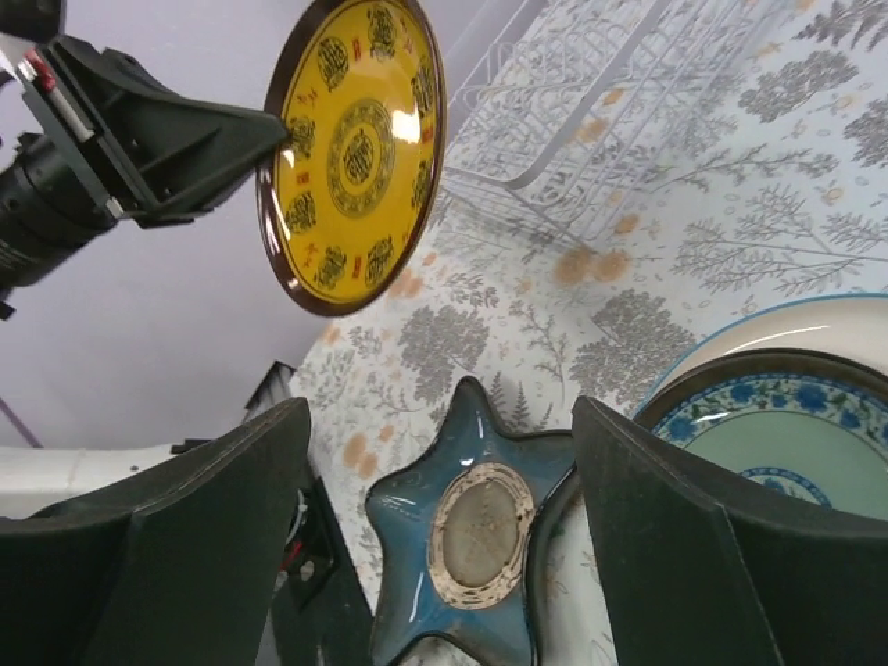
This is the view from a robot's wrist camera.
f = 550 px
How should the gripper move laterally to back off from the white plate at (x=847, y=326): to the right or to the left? left
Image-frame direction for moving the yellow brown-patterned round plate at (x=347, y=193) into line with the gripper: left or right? right
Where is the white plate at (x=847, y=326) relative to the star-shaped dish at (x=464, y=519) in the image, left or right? right
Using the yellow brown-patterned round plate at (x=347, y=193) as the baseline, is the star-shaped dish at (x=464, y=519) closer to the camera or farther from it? farther
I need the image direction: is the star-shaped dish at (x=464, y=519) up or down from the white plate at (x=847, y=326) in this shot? down
